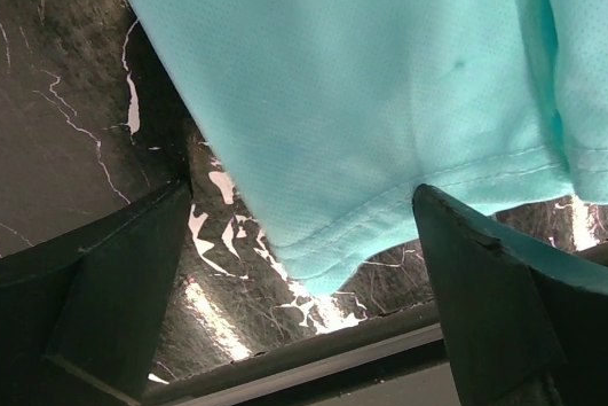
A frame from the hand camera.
distance from fingertips to the cloth at pixel [370, 30]: 2.3 inches
